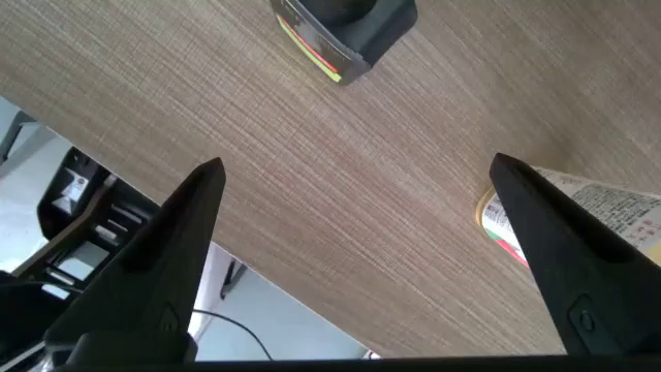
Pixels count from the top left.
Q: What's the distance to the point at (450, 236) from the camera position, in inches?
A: 10.2 in
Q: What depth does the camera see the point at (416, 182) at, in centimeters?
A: 24.7 cm
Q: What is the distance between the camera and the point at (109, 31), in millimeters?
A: 211 mm
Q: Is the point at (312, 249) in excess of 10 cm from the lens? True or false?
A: True
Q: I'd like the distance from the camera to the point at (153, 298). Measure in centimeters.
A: 6.8 cm
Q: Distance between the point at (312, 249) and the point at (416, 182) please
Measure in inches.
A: 3.6 in
